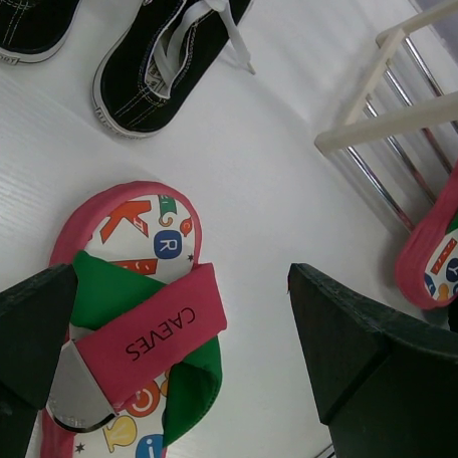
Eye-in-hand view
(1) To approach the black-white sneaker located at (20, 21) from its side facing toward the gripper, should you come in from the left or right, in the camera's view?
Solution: right
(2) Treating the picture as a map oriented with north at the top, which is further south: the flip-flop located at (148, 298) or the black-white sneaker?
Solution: the flip-flop
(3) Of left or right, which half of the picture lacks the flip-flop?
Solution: right
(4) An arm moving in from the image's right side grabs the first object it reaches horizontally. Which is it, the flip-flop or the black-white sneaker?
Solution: the flip-flop
